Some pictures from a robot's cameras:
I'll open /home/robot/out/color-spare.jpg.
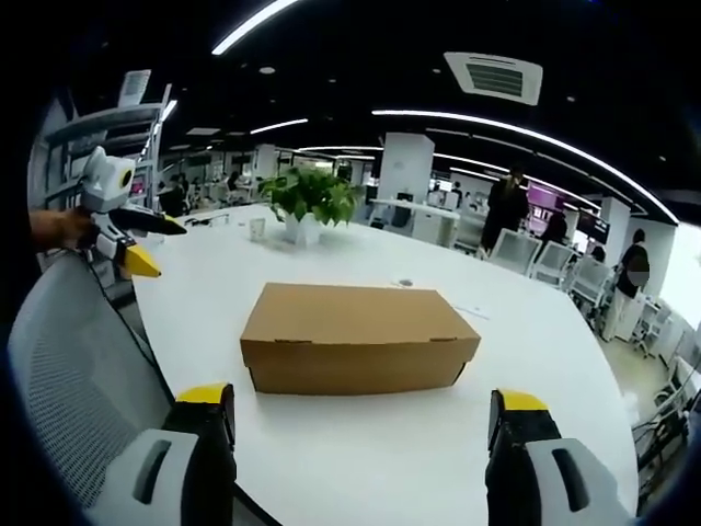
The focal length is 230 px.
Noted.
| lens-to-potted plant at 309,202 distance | 76 cm |
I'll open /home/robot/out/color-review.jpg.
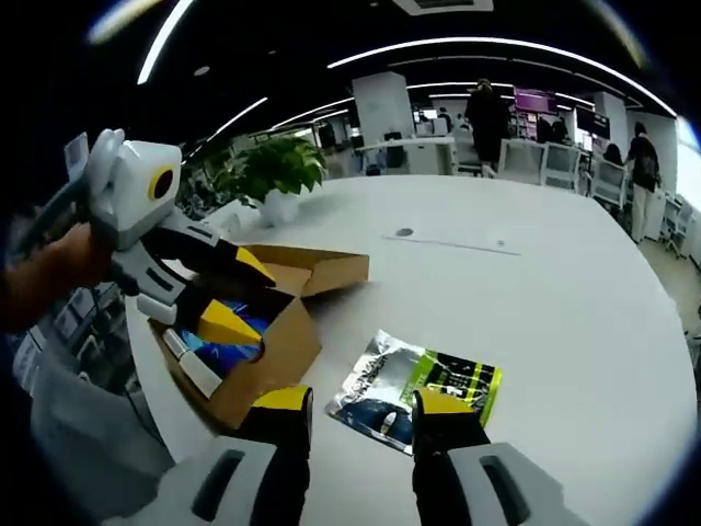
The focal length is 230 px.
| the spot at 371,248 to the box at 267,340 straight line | 32 cm |
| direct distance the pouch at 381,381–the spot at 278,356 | 11 cm |
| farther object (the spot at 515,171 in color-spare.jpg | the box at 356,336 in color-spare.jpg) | the spot at 515,171 in color-spare.jpg |
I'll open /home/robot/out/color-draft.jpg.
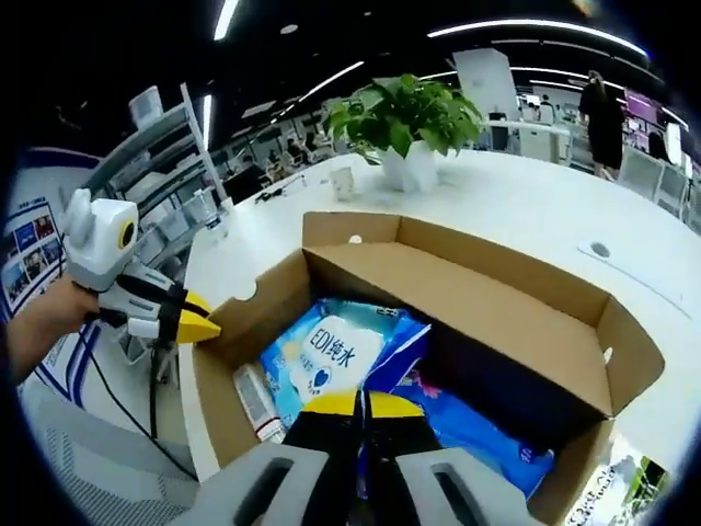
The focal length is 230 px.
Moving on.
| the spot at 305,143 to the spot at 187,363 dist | 579 cm |
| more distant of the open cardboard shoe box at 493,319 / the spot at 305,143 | the spot at 305,143 |
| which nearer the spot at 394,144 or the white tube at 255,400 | the white tube at 255,400 |
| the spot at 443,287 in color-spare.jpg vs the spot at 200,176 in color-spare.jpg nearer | the spot at 443,287 in color-spare.jpg |
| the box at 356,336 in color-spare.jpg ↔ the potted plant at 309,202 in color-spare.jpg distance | 63 cm |
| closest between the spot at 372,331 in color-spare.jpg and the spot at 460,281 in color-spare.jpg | the spot at 372,331 in color-spare.jpg |
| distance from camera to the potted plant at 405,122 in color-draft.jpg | 39 cm |
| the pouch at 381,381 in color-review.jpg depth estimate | 23 cm |
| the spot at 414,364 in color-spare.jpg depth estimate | 27 cm |
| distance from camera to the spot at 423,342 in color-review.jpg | 27 cm |
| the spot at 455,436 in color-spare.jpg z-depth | 23 cm |
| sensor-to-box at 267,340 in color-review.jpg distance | 21 cm |
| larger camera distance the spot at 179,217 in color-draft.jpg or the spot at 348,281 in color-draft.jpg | the spot at 179,217 in color-draft.jpg |
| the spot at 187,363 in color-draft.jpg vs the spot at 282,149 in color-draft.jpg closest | the spot at 187,363 in color-draft.jpg |
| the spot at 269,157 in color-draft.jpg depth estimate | 508 cm |
